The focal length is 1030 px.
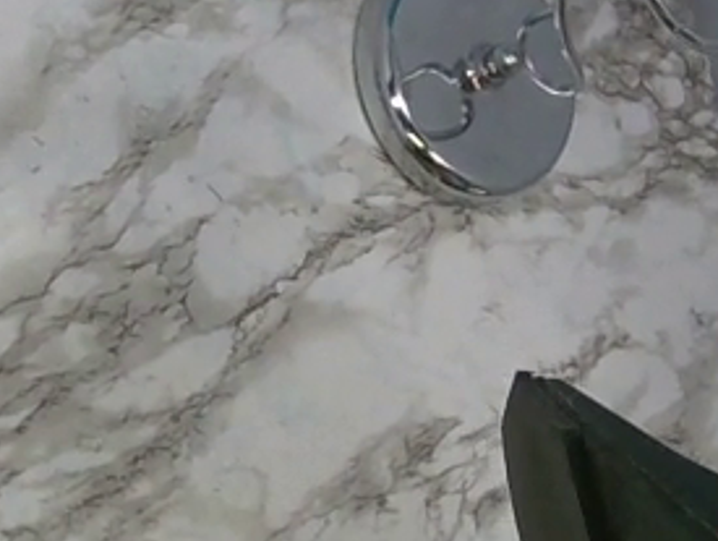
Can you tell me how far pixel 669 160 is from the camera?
0.688 meters

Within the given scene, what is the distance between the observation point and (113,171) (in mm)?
471

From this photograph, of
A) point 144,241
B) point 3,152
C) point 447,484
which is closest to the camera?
point 3,152

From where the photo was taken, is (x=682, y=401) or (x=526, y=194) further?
(x=682, y=401)

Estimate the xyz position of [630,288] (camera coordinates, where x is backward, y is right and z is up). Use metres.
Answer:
(-0.654, 0.169, -0.011)

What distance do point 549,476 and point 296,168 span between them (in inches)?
16.07

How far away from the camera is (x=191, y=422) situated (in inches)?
18.88

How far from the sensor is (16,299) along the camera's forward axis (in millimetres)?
439

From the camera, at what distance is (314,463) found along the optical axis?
514 mm

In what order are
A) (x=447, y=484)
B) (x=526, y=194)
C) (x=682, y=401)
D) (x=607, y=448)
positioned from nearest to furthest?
(x=607, y=448) < (x=447, y=484) < (x=526, y=194) < (x=682, y=401)

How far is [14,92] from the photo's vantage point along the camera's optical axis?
449mm

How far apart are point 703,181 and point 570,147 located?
0.401ft

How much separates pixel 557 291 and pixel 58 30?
32.4cm

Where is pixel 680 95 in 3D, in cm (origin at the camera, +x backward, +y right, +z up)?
(-70.1, 21.4, 11.7)

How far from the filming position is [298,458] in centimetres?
50.9

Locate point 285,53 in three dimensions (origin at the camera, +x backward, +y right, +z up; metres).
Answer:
(-0.532, -0.039, 0.113)

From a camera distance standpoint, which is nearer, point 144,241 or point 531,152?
point 144,241

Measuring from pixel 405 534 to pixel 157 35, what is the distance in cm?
28.4

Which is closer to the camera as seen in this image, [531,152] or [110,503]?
[110,503]

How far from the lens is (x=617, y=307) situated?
64.5cm

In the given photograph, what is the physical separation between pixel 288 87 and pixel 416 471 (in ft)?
0.698

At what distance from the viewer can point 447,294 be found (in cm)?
57.3

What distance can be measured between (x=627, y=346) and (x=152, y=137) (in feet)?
1.081
